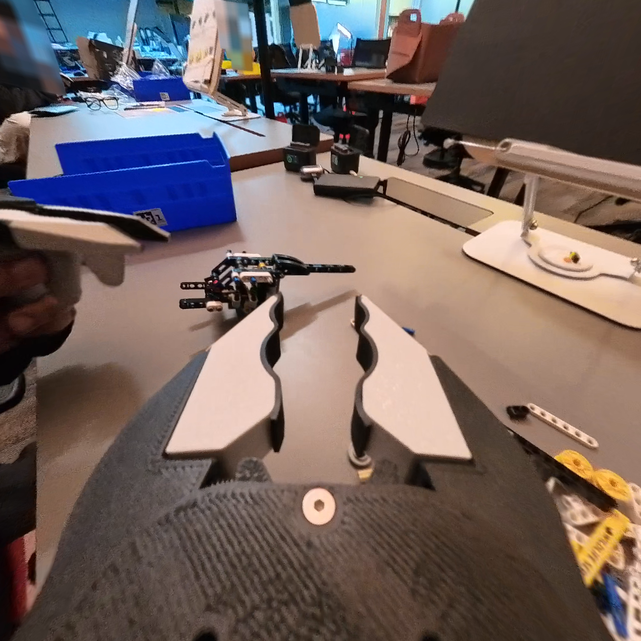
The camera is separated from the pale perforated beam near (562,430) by 21 cm.
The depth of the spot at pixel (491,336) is 29 cm.
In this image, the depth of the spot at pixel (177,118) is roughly 108 cm.
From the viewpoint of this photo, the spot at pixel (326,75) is 202 cm away.
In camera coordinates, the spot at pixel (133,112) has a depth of 116 cm.
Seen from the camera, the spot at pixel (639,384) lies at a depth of 25 cm.
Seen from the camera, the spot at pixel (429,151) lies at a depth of 323 cm.
